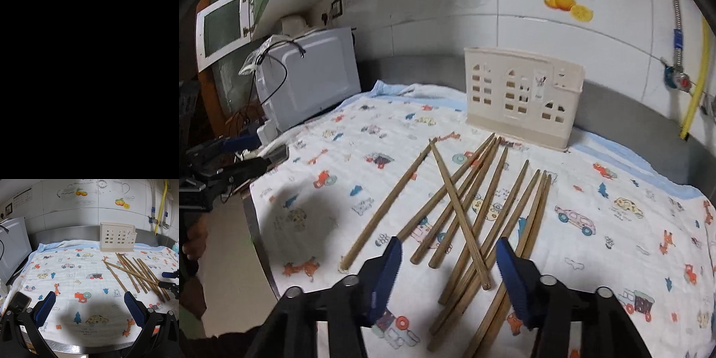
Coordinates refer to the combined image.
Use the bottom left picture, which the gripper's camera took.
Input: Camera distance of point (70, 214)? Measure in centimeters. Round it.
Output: Point (70, 214) sits about 40cm away.
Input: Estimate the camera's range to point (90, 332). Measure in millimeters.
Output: That's 143mm.
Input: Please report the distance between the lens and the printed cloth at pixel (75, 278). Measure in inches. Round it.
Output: It's 11in away.
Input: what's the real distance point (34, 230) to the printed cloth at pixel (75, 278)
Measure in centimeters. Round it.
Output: It's about 45cm.
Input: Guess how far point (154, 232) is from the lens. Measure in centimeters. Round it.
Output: Roughly 45cm.
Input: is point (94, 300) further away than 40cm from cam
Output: No
